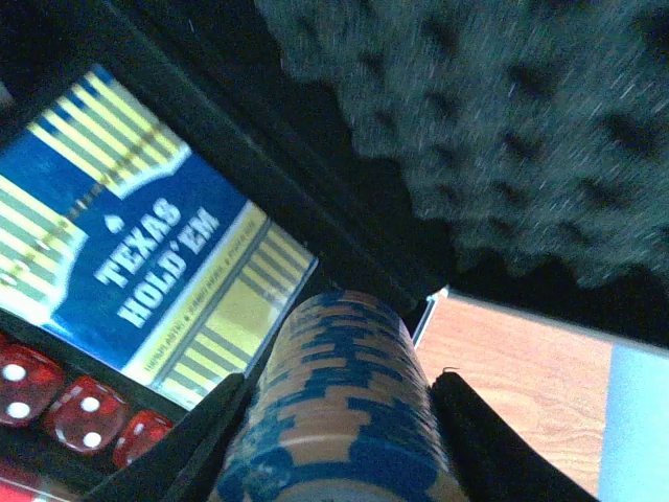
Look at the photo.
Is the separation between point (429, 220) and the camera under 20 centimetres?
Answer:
yes
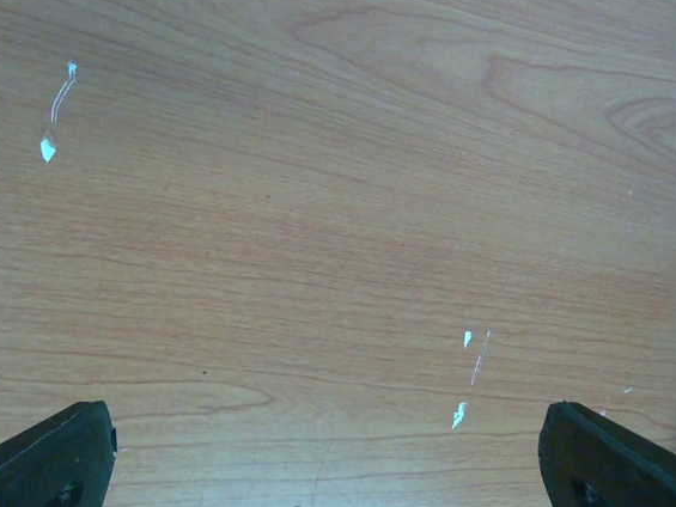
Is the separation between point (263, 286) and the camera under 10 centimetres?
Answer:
no
